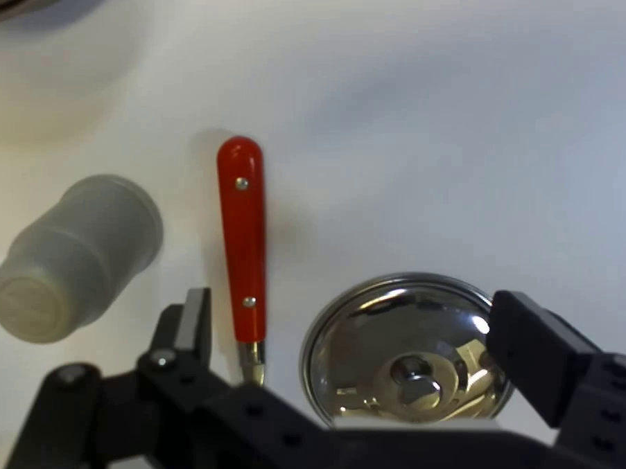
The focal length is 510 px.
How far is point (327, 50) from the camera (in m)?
0.190
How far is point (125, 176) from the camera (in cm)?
21.3
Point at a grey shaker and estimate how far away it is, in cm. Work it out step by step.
Position in the image: (78, 255)
Endpoints: (35, 221), (114, 300)
Apparent span = √((114 - 35)² + (300 - 221)²) = 112 px
Actual span ≈ 3.7 cm
Distance from the camera = focal length × actual span / apparent span = 510 × 3.7 / 112 = 16.8 cm
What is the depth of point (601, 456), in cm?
8.1
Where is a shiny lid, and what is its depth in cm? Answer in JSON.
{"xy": [397, 339], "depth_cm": 21.6}
